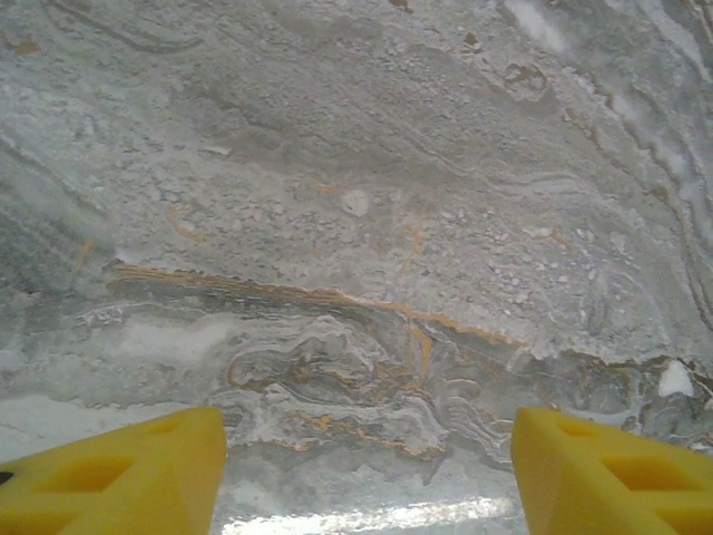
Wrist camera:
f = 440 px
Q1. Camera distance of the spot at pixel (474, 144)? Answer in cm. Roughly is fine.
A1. About 18 cm from the camera.

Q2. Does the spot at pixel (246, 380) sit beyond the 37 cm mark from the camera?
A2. no

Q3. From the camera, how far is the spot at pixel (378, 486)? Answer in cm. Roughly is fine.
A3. That's 17 cm.

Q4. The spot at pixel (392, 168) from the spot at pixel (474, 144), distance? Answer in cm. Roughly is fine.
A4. Estimated: 4 cm.

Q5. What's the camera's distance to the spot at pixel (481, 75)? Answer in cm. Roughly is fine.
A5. Somewhere near 18 cm.

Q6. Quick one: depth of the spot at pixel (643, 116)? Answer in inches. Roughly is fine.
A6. It's about 8 in away.

